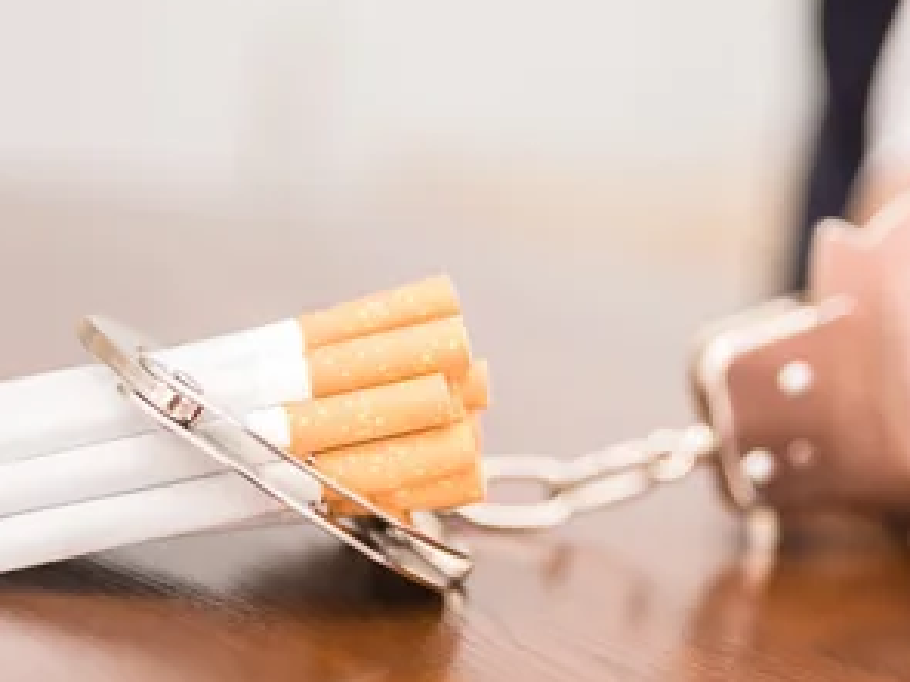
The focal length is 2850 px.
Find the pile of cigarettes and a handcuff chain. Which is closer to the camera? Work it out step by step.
Pile of cigarettes: at (165, 486), depth ~ 38.8 cm
Handcuff chain: at (587, 479), depth ~ 45.8 cm
Depths: 38.8 < 45.8
Closer to the camera: pile of cigarettes
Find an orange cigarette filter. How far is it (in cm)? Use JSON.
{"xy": [371, 415], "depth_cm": 39.1}
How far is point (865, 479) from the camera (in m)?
0.47
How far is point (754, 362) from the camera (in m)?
0.46
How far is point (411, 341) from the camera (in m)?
0.40
